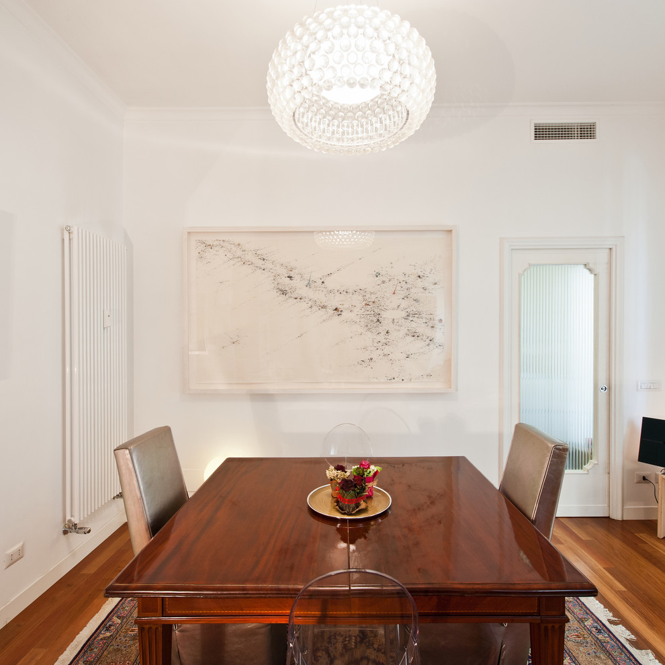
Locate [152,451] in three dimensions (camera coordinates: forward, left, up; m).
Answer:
(1.78, 0.73, -0.49)

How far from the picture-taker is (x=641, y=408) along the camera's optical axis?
324 centimetres

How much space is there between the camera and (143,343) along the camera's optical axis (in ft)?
10.7

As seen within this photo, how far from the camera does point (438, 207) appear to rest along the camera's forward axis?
10.6 ft

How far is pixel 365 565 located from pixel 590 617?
5.40 ft

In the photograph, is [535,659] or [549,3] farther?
[549,3]

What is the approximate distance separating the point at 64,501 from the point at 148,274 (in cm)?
160

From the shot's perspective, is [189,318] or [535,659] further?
[189,318]

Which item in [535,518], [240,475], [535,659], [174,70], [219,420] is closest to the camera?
[535,659]

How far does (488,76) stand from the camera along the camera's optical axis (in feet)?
9.36

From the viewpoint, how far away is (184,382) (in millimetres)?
3227

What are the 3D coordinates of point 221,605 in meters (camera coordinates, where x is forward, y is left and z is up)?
(1.15, 0.29, -0.72)

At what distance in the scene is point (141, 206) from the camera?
10.7 ft

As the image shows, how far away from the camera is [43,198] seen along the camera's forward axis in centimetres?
238

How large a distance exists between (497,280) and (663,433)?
1515 mm

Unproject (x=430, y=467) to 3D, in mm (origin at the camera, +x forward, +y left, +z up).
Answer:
(2109, -471, -649)

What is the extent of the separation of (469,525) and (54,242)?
2529 millimetres

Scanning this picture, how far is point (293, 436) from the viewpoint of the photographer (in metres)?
3.25

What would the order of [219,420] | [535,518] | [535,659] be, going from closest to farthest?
[535,659]
[535,518]
[219,420]

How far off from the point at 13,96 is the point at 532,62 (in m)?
2.89

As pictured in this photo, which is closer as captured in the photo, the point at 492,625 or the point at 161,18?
the point at 492,625

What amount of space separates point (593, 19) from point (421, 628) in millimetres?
2931

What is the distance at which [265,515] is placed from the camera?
5.17 ft
